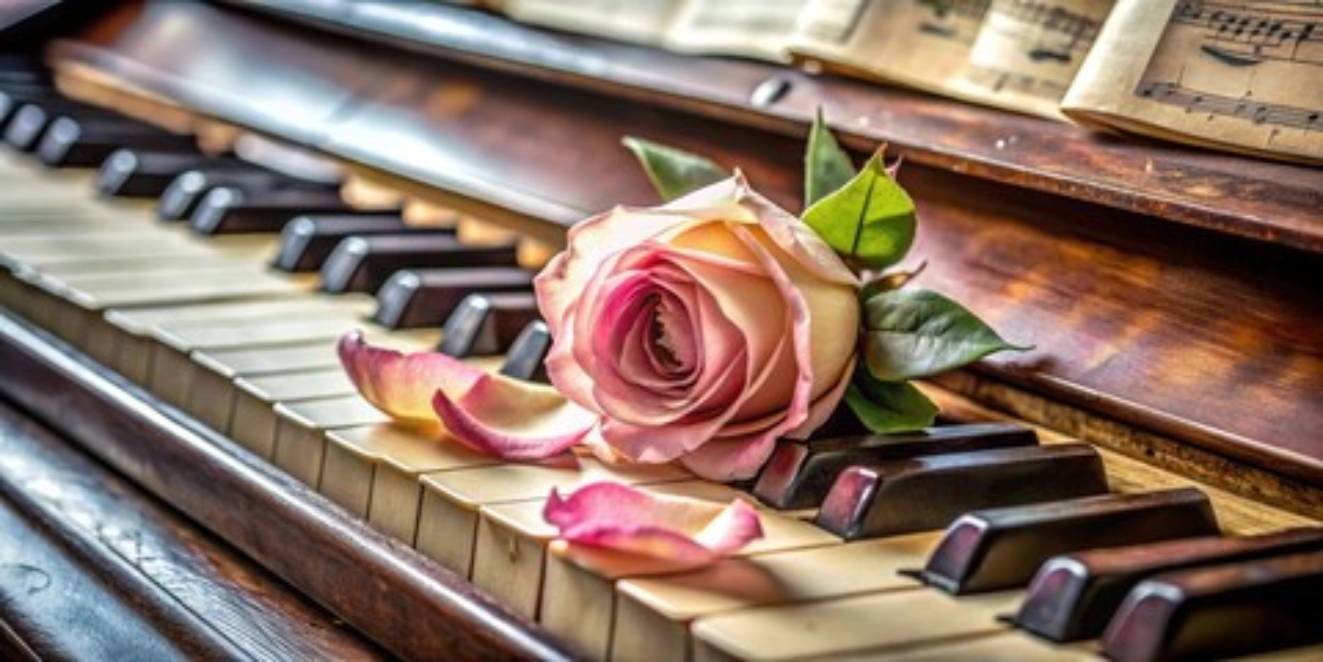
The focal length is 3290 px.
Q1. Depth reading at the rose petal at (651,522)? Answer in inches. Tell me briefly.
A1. Maybe 33.4 inches.

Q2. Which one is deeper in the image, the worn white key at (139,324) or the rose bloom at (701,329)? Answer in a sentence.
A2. The worn white key, it's more distant.

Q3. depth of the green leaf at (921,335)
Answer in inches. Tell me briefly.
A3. 36.3 inches, roughly.

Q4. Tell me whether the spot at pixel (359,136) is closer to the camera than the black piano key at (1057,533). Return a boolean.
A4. False

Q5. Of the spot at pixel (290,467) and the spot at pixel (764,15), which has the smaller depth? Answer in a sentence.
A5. The closer one is the spot at pixel (290,467).

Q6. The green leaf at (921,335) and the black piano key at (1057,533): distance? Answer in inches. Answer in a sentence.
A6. I'd say 3.9 inches.

